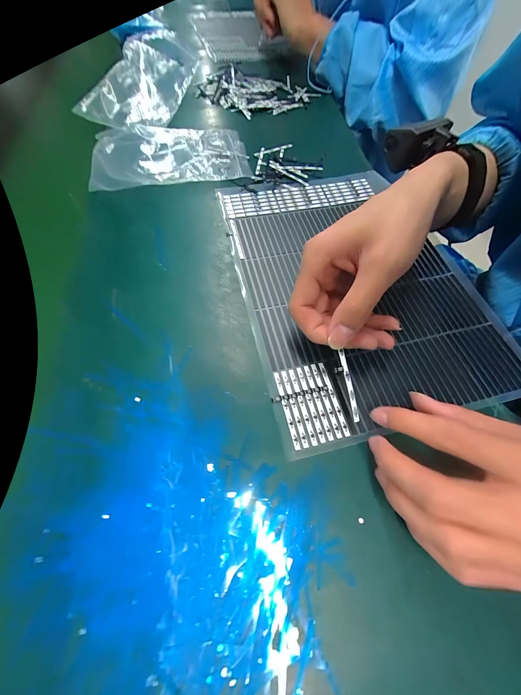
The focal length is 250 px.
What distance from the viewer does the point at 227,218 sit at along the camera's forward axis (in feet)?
0.930

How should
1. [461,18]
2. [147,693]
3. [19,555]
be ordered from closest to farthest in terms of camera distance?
[147,693], [19,555], [461,18]

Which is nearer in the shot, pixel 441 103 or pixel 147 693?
pixel 147 693

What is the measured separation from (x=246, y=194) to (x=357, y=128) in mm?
306

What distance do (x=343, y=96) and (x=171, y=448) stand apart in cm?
60.6

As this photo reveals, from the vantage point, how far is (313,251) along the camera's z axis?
0.179 meters

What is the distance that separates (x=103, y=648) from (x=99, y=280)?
0.263m

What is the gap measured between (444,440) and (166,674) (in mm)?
196

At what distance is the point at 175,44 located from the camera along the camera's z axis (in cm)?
38.4

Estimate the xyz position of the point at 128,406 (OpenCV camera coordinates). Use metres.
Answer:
(-0.100, 0.045, 0.189)

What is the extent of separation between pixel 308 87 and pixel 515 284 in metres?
0.466

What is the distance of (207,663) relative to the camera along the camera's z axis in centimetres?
13.2

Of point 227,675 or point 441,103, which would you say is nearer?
point 227,675

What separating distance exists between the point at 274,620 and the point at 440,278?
1.029 ft

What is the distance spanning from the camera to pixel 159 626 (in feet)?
0.449

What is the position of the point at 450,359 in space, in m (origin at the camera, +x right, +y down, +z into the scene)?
(0.167, 0.010, 0.219)

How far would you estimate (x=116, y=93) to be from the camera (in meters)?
0.390

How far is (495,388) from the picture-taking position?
0.674ft

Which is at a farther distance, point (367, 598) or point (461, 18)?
point (461, 18)

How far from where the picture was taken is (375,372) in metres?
0.212

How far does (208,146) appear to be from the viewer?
0.337 metres

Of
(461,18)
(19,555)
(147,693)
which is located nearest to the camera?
(147,693)

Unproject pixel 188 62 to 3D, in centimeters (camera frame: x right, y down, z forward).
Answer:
(-11.7, -46.2, 40.3)
